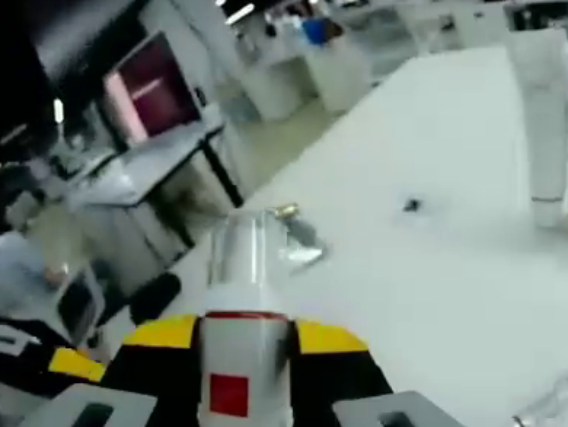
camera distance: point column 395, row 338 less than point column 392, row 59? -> Yes
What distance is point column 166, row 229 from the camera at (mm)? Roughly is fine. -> Around 1708 mm
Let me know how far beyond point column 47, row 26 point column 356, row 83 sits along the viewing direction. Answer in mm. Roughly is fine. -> Around 1898 mm
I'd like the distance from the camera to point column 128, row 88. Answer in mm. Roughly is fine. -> Around 673 mm
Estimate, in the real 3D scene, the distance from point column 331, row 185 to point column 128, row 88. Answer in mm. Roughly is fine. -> Around 574 mm
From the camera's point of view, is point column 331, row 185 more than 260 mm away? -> Yes
